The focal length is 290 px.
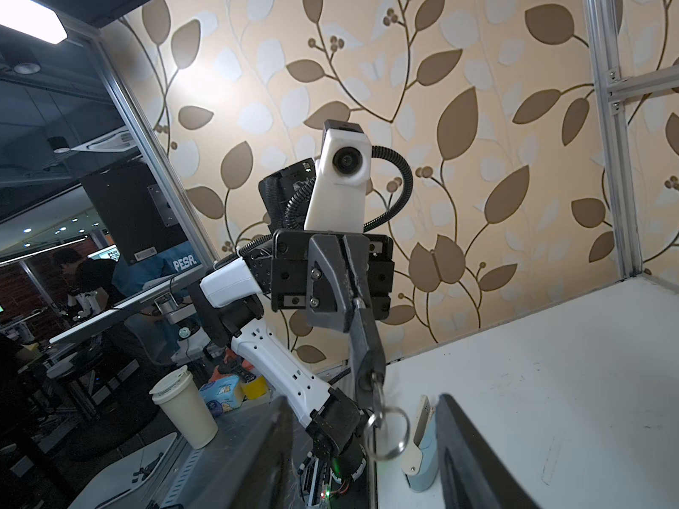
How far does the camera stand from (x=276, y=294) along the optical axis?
0.784 ft

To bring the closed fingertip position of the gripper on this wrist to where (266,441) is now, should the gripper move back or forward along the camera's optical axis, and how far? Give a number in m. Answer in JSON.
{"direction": "back", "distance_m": 0.020}

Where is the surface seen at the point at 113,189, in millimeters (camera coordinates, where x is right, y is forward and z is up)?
(-578, 789, 158)

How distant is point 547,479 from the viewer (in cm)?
39.5

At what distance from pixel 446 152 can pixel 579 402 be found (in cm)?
53.8

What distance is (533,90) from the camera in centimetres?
61.3

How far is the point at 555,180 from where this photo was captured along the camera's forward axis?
2.176ft

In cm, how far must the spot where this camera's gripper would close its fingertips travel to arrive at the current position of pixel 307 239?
14.4

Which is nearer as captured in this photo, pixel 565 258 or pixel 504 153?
pixel 504 153

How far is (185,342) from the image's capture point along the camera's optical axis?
1.390 m

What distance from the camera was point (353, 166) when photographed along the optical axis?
208mm

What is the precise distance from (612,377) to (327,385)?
50.8cm

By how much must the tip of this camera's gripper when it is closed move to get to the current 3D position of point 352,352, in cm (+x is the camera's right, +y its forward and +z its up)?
(-0.1, 4.7, 0.3)

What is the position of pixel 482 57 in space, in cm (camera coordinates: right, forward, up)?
(32.1, 60.5, 41.5)

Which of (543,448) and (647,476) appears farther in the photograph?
(543,448)

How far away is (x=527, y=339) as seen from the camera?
630mm

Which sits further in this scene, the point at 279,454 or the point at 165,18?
the point at 165,18

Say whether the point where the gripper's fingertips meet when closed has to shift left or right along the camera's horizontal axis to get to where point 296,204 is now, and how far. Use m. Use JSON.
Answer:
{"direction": "left", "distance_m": 0.046}

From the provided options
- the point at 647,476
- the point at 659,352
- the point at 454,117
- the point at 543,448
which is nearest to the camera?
the point at 647,476

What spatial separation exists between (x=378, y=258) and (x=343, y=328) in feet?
0.344

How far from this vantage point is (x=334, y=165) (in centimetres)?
20.7

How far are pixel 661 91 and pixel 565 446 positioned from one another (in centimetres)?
64.1

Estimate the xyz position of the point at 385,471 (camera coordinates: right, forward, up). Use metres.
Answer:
(0.085, 0.519, -0.365)

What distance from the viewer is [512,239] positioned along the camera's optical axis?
715 millimetres

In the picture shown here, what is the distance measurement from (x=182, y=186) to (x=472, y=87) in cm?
73.5

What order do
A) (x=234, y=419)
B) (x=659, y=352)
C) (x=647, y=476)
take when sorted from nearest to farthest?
(x=647, y=476)
(x=659, y=352)
(x=234, y=419)

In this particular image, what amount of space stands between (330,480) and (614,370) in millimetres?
548
